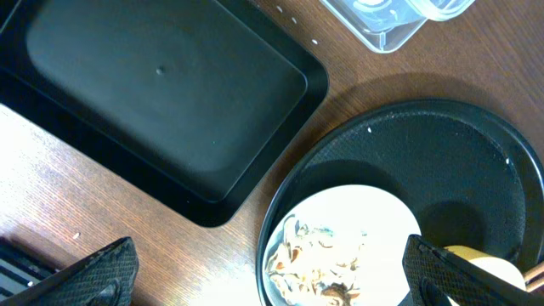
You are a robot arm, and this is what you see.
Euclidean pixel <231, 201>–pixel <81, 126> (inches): 6.4
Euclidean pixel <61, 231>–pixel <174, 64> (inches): 8.3
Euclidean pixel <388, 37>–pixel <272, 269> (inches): 10.8
